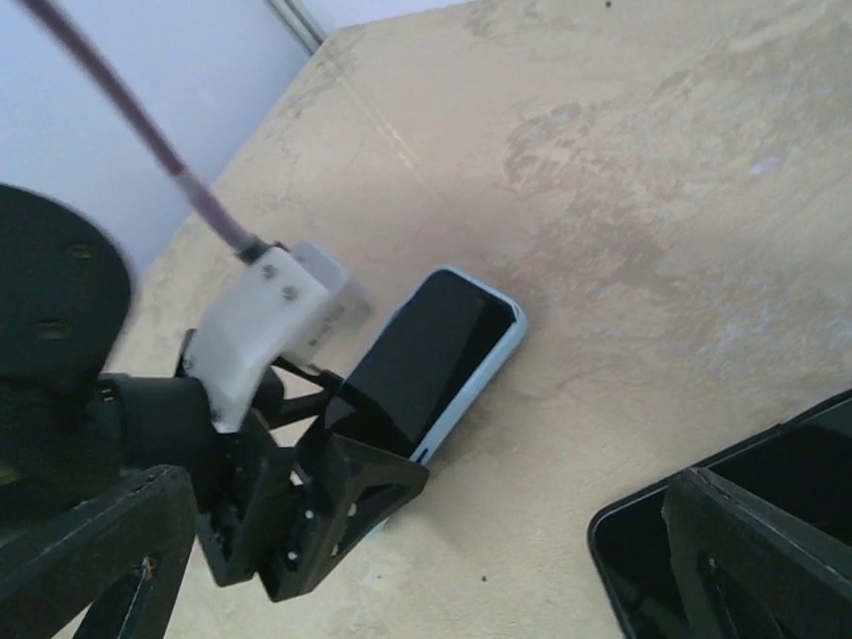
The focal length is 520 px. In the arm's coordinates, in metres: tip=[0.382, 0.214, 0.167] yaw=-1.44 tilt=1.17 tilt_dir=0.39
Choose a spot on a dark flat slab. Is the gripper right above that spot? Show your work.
Dark flat slab: at (639, 551)
Spot straight below the gripper: (626, 603)
Offset right in the picture: about 0.009 m
Offset up in the picture: about 0.018 m
Picture right, in the arm's axes = (cos(yaw), sin(yaw)) = (cos(-1.44), sin(-1.44)) = (0.130, -0.991)
Picture up, in the arm's axes = (-sin(yaw), cos(yaw)) = (0.991, 0.130)
Move = offset right * picture right + offset up * picture up = 0.009 * (0.130, -0.991) + 0.018 * (0.991, 0.130) = (0.019, -0.007) m
New position = tip + move = (0.382, 0.214) + (0.019, -0.007) = (0.401, 0.207) m
Distance to move = sqrt(0.019^2 + (-0.007)^2) = 0.02025 m
Lined up (within 0.02 m)? 0.02025 >= 0.02, so no
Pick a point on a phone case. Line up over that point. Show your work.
Phone case: at (495, 349)
Spot straight below the gripper: (626, 603)
Offset right in the picture: about -0.039 m
Offset up in the picture: about 0.120 m
Picture right, in the arm's axes = (cos(yaw), sin(yaw)) = (cos(-1.44), sin(-1.44)) = (0.130, -0.991)
Picture up, in the arm's axes = (-sin(yaw), cos(yaw)) = (0.991, 0.130)
Move = offset right * picture right + offset up * picture up = -0.039 * (0.130, -0.991) + 0.120 * (0.991, 0.130) = (0.114, 0.054) m
New position = tip + move = (0.382, 0.214) + (0.114, 0.054) = (0.496, 0.268) m
Distance to move = sqrt(0.114^2 + 0.054^2) = 0.126 m
Lined up to begin with (within 0.02 m)? 0.126 >= 0.02, so no
